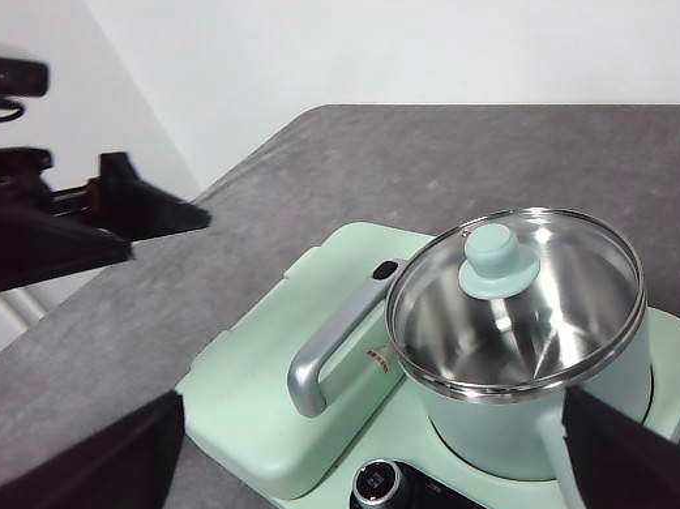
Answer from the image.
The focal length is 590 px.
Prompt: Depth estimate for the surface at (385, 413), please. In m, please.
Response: 0.438 metres

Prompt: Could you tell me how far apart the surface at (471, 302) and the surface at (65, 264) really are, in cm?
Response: 23.3 centimetres

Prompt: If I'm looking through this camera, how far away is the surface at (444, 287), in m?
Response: 0.400 metres

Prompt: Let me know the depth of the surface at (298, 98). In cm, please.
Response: 119.1 centimetres

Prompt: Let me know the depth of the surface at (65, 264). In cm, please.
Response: 27.7 centimetres

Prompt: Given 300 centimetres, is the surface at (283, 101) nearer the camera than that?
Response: yep

